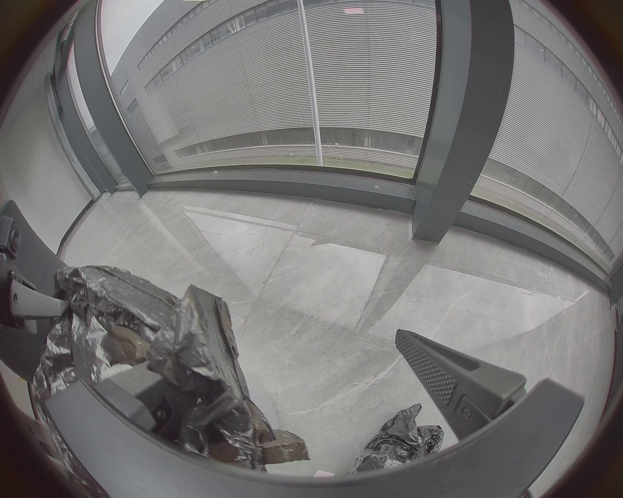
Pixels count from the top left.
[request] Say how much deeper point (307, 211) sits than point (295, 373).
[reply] The gap is 190 mm.
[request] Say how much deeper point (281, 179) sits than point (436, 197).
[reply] The gap is 213 mm.
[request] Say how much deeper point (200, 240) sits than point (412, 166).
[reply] The gap is 55 mm.
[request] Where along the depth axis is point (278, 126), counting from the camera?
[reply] Somewhere near 391 mm.
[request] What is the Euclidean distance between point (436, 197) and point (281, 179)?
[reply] Estimated: 369 mm.
